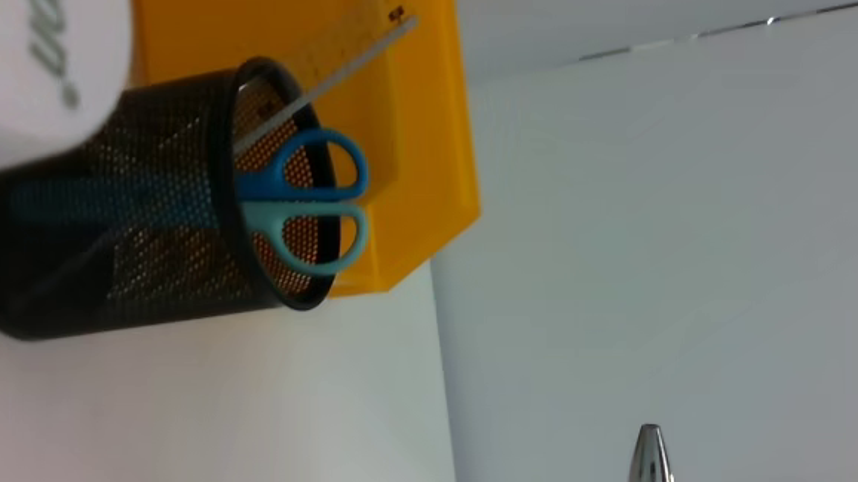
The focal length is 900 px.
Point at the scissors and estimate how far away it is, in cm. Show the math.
Position in the image: (273, 202)
Endpoints: (270, 238), (367, 168)
Span in pixels = sqrt((367 - 270)^2 + (238 - 168)^2) = 120 px
Real span: about 4.2 cm
Distance from the camera = focal length * real span / span in pixels = 900 * 4.2 / 120 = 31.5 cm
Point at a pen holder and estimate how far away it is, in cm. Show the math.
Position in the image: (118, 232)
Endpoints: (127, 92), (153, 323)
Span in pixels = sqrt((153 - 127)^2 + (323 - 92)^2) = 232 px
Real span: about 7.6 cm
Distance from the camera = focal length * real span / span in pixels = 900 * 7.6 / 232 = 29.5 cm
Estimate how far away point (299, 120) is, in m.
0.327
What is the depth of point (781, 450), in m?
0.750
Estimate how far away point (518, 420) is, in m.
0.815
